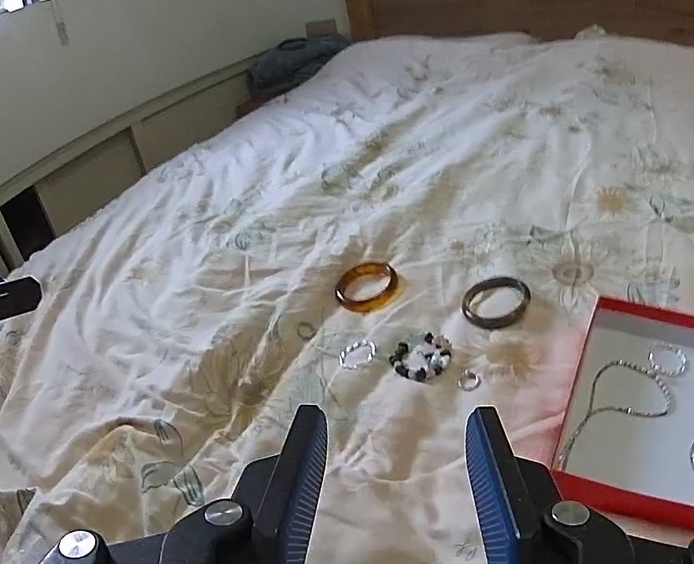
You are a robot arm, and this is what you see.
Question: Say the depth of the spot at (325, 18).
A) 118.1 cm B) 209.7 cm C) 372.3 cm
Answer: B

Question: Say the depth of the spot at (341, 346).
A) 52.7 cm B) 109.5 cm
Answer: A

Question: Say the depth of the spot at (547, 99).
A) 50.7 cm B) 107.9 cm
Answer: B

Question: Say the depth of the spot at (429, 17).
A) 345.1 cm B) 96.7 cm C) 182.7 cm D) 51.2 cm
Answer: C

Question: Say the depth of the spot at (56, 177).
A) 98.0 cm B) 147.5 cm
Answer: B

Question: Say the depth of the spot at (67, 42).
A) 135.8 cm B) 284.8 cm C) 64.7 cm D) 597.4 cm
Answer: A

